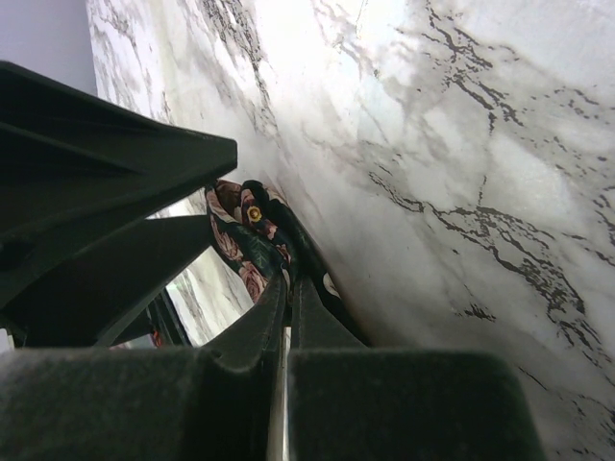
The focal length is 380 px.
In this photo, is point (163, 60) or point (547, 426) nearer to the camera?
point (547, 426)

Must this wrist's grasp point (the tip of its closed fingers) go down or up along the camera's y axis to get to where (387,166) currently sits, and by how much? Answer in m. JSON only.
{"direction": "up", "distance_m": 0.038}

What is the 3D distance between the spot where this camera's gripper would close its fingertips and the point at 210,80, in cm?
11.2

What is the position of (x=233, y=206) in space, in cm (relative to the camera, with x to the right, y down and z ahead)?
(-3.1, -1.1, 15.5)

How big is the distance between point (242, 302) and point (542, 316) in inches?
6.77

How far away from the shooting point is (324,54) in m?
0.116

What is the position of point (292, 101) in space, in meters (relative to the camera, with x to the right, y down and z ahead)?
(-0.006, -0.047, 0.135)

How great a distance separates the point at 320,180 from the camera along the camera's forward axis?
0.133 m

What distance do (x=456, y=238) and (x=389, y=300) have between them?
0.034 meters

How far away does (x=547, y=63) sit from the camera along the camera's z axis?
6.8cm

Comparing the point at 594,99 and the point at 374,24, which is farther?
the point at 374,24

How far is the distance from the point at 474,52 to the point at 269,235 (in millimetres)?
92

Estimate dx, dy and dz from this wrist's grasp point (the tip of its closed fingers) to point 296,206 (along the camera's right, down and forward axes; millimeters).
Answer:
(1, -30, 2)

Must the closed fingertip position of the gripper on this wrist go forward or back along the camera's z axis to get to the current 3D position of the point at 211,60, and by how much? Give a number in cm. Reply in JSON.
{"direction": "forward", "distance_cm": 3.2}

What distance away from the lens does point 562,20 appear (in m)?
0.065

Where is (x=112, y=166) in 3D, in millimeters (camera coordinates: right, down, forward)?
(-54, -18, 103)

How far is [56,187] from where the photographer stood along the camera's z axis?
0.318 ft

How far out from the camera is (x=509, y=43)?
0.239 ft

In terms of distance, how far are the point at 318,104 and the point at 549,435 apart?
0.110 m

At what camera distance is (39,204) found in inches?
3.63

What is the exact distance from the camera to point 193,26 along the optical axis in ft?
0.622

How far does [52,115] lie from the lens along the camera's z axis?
0.109 m

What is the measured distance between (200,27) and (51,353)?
188mm

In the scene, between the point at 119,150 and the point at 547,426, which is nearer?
the point at 547,426

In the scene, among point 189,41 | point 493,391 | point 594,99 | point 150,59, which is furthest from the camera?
point 150,59

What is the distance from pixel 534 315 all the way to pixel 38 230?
116 mm

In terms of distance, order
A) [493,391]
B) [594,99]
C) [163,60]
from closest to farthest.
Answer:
[493,391] < [594,99] < [163,60]
